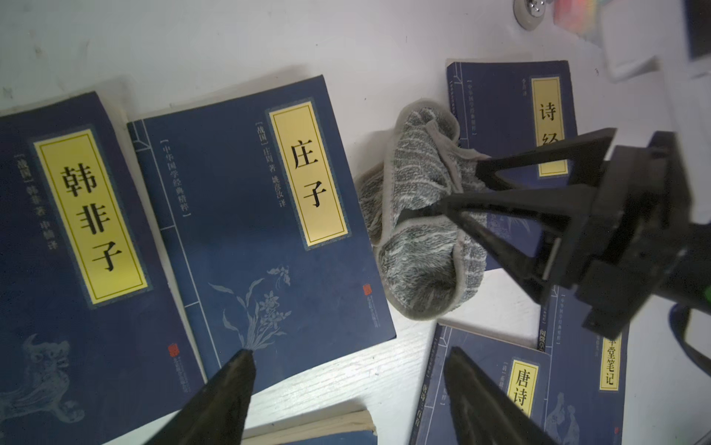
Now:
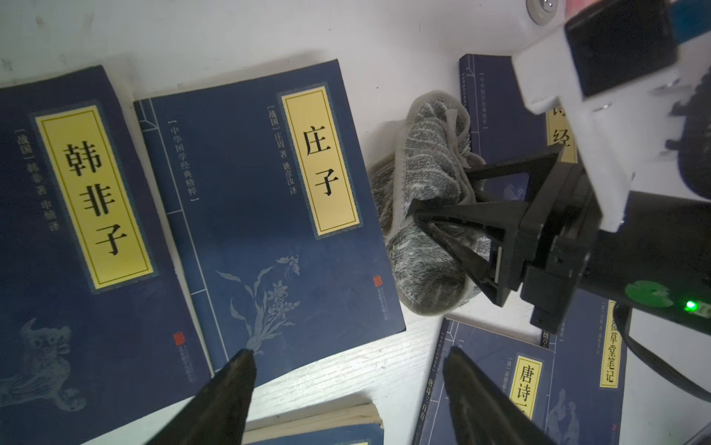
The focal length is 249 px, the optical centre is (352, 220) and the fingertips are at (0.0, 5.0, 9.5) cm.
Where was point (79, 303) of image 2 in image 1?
[77, 318]
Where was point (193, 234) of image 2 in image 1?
[185, 248]
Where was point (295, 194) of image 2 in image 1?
[284, 207]
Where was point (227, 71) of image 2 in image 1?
[217, 89]
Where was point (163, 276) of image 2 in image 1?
[157, 290]
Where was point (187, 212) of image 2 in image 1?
[180, 227]
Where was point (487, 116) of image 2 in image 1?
[475, 122]
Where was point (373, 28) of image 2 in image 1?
[359, 40]
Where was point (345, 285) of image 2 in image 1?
[335, 294]
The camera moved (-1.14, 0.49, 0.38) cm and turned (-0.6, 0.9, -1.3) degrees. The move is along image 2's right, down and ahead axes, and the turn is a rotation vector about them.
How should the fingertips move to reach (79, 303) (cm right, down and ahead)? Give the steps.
In image 1: (77, 318)
Lens distortion: small
Corrected for the turn = (77, 318) rotated by (0.6, -0.9, 1.3) degrees = (67, 310)
Parallax in x = 67 - 79 = -12 px
Pixels from centre = 67 - 352 = -285 px
Depth = (focal length * move right - pixels from centre * move ahead) / parallax = (249 * (-1.14) - (-285) * 0.38) / (-12) = (-283.86 - (-108.3)) / (-12) = -175.56 / (-12) = 14.6 cm
Right of the camera: about -16.1 cm
Down from the camera: about 4.6 cm
From the fingertips = (right, down, depth) - fingertips = (-16.1, 4.6, 14.6) - (0.0, 5.0, 9.5) = (-16.1, -0.4, 5.1) cm
Would closing now pinch that exact spot? no
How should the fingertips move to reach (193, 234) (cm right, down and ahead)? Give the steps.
In image 1: (185, 248)
Lens distortion: small
Corrected for the turn = (185, 248) rotated by (0.6, -0.9, 1.3) degrees = (179, 242)
Parallax in x = 179 - 193 = -14 px
Pixels from centre = 179 - 352 = -173 px
Depth = (focal length * move right - pixels from centre * move ahead) / parallax = (249 * (-1.14) - (-173) * 0.38) / (-14) = (-283.86 - (-65.74)) / (-14) = -218.12 / (-14) = 15.6 cm
Right of the camera = (x - centre x) * depth / focal length = (193 - 352) * 15.6 / 249 = -10.0 cm
Down from the camera = (y - centre y) * depth / focal length = (234 - 220) * 15.6 / 249 = 0.9 cm
From the fingertips = (right, down, depth) - fingertips = (-10.0, 0.9, 15.6) - (0.0, 5.0, 9.5) = (-10.0, -4.1, 6.1) cm
Would closing now pinch that exact spot? no
